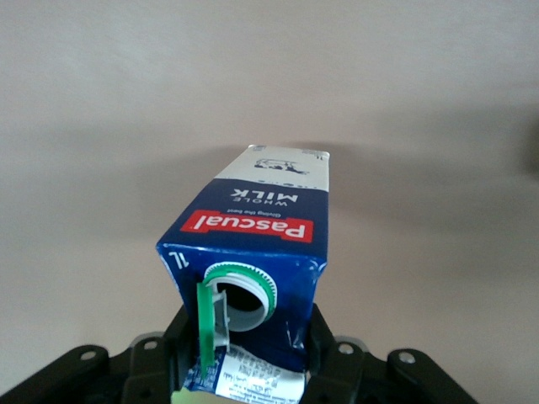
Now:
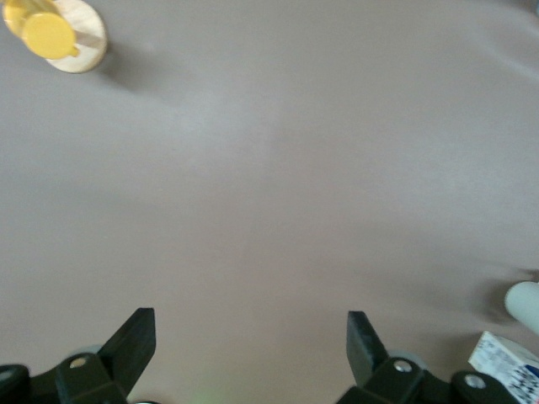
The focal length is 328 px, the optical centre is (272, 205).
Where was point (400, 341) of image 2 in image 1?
[399, 245]
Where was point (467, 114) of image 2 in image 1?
out of view
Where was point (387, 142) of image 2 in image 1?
out of view
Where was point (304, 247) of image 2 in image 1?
[216, 148]
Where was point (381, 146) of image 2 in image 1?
out of view
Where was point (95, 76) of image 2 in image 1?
out of view
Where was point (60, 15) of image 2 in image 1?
out of view
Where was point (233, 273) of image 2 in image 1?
[135, 217]
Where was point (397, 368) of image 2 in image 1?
on the gripper
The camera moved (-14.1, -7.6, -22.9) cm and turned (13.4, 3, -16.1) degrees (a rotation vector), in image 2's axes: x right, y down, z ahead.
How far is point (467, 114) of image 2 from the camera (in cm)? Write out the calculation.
Match in image 1: out of view, so can't triangulate
Estimated depth ≈ 57.5 cm
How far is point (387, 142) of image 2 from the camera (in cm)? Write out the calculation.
Match in image 1: out of view, so can't triangulate
Estimated depth ≈ 59.2 cm
